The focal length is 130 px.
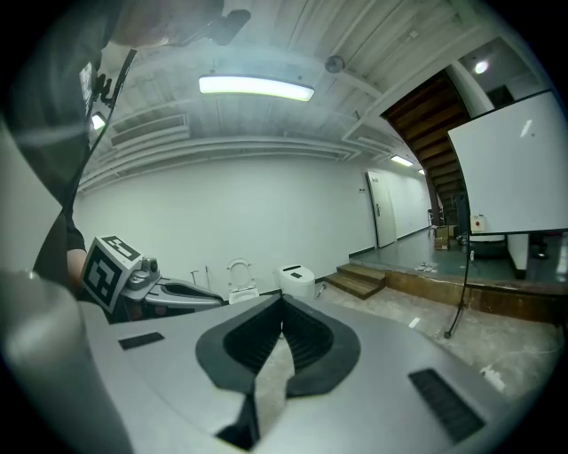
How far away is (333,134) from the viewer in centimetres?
222.3

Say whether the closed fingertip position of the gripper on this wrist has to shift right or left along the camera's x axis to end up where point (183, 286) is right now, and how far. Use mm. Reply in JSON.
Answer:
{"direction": "left", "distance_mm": 153}

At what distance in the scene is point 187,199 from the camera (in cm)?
184.3

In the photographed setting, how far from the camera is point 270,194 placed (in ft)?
7.32

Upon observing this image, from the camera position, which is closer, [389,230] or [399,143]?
[399,143]

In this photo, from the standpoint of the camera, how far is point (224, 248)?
1972 mm

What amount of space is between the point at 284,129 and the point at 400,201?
3.96 metres

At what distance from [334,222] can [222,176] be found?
7.263ft

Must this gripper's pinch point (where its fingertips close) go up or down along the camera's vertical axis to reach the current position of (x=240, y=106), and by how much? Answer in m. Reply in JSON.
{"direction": "up", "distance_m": 1.684}

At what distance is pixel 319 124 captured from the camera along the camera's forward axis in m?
1.94

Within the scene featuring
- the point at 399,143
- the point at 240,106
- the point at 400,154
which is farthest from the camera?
the point at 400,154

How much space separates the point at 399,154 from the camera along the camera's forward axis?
8.437 ft

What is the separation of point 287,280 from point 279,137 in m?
2.13

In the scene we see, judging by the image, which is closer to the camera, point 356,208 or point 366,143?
point 366,143

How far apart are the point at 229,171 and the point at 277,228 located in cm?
125.7

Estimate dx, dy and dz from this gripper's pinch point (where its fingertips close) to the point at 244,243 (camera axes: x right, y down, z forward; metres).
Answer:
(-0.642, 0.200, 1.962)

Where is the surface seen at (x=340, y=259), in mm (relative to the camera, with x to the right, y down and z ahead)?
(1120, 653, 2595)

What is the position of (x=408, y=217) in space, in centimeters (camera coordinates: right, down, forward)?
(405.2, -32.3, 350.4)

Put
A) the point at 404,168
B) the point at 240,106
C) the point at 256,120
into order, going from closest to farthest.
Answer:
the point at 240,106
the point at 256,120
the point at 404,168

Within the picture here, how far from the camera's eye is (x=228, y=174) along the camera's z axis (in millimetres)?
2053

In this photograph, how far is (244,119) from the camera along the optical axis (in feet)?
5.41

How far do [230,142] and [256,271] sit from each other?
2090mm

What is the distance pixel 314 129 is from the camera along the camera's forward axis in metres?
2.06

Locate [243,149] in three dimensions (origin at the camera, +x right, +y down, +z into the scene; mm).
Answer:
(-722, -1349, 2074)

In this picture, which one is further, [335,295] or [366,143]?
[366,143]

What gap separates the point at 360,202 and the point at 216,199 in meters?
2.97

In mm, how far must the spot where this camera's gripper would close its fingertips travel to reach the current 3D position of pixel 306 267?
2385
